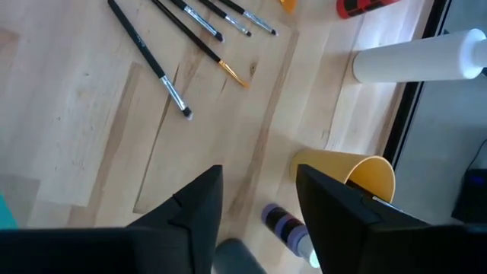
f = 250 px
### Work out how much the end effector should move sideways and vertically to point at the white bottle seen at x=444, y=57. Reply in plain English.
19.9 centimeters to the right and 4.2 centimeters up, roughly.

### Work out how much the end effector should move sideways and vertically to point at the thin black-handled brush seen at x=134, y=35. Reply in plain English.
11.7 centimeters to the left and 6.3 centimeters up, roughly.

### How far are the fingers' ends from the dark-handled brush seen at x=257, y=21? Reply in plain English.
roughly 23.8 centimeters

### The thin black-handled brush seen at x=134, y=35: how far in front of the fingers, along the direction the hand points? Reply in plain English.
That'd be 16.4 centimeters.

